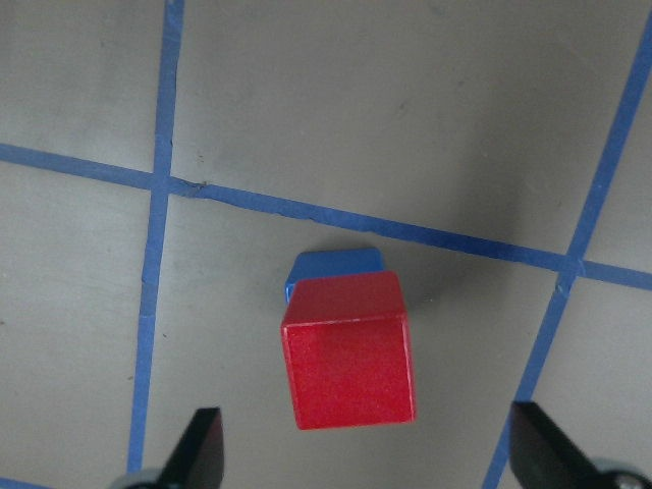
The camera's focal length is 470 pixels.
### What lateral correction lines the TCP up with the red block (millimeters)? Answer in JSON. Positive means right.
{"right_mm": -6}

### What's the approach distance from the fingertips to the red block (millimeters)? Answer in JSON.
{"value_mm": 22}

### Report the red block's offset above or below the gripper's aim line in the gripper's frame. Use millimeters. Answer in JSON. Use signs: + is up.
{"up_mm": 23}

